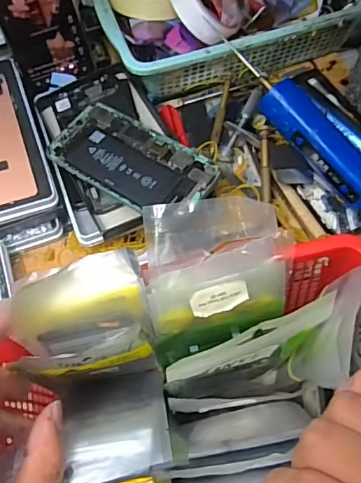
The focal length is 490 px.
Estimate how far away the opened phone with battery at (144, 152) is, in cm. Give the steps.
Edges: (71, 121), (205, 197)
Physical size: about 13.6 cm
Size in pixels = sqrt((205 - 71)^2 + (197 - 121)^2) = 154 px
Depth = focal length * physical size / size in pixels = 490 * 13.6 / 154 = 43.3 cm
